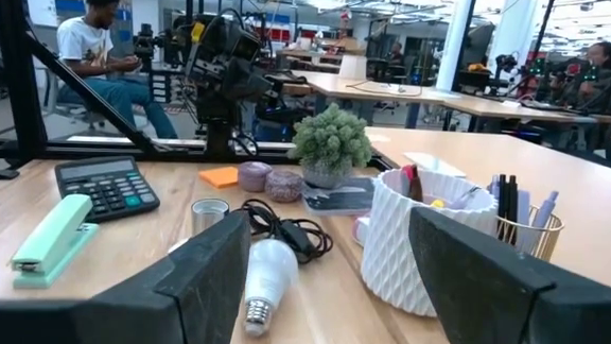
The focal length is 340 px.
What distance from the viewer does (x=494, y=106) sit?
106.08 inches

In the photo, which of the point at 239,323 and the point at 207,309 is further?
the point at 239,323

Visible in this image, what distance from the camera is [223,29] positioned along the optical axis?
59.1 centimetres

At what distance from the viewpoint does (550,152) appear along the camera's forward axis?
1206mm

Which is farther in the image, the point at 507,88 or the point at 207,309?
the point at 507,88

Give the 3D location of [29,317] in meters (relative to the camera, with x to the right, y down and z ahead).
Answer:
(-0.028, 0.015, 0.034)

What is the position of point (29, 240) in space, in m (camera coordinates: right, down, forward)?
(-0.287, 0.071, 0.347)

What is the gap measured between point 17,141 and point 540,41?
4429mm

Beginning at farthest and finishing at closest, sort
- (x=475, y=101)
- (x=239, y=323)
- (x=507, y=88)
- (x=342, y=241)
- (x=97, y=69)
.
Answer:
(x=507, y=88) > (x=475, y=101) > (x=97, y=69) > (x=342, y=241) > (x=239, y=323)

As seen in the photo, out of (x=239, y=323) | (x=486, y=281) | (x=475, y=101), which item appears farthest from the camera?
(x=475, y=101)

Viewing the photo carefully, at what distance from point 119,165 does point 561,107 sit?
3.44 meters

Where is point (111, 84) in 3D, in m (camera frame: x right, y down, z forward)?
(-1.432, -0.647, 2.491)

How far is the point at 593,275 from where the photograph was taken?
1.557ft

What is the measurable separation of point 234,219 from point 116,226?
1.434 ft

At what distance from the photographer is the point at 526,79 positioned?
3378 millimetres

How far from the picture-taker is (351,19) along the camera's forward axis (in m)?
4.77

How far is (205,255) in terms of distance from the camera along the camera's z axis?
74 mm

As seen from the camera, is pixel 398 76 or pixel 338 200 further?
pixel 398 76

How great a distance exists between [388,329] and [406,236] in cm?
9.3

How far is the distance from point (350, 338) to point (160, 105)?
2.61 m

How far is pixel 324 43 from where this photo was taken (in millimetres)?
4496

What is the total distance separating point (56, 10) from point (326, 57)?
3285 mm

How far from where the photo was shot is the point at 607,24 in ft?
11.10
